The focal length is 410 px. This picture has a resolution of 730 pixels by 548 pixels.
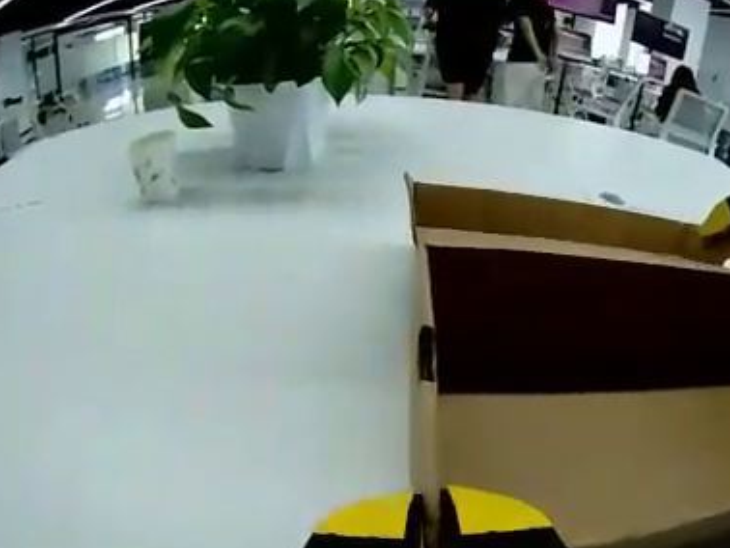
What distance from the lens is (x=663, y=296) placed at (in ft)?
0.65

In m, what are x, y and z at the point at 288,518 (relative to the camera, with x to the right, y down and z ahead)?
(-0.044, 0.122, 0.180)

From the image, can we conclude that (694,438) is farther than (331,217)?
No

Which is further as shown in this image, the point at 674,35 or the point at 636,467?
the point at 674,35

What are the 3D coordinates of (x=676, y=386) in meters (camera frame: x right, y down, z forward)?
(0.212, 0.075, 0.212)

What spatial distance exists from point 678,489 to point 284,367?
25.8cm

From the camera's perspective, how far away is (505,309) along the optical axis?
0.21 m

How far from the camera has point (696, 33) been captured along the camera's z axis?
399.6cm

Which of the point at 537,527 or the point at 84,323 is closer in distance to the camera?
the point at 537,527

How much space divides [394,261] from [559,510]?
25.0 centimetres

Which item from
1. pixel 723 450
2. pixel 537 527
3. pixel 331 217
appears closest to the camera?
pixel 537 527

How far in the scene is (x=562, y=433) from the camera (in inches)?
7.78

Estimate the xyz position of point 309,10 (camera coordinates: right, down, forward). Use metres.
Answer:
(-0.075, -0.298, 0.393)

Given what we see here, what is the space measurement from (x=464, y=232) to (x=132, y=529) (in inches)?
13.11

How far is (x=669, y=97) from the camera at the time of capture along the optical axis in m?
2.26

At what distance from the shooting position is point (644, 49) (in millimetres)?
2741

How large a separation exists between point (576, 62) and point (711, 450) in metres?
3.69

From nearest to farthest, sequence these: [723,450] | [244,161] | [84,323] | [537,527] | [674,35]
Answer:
1. [537,527]
2. [723,450]
3. [84,323]
4. [244,161]
5. [674,35]

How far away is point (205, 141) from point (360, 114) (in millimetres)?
325

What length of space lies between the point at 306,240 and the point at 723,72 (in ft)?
23.15

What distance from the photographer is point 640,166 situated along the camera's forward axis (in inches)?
25.97

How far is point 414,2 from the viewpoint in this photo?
5434 millimetres

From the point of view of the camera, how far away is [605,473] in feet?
0.56
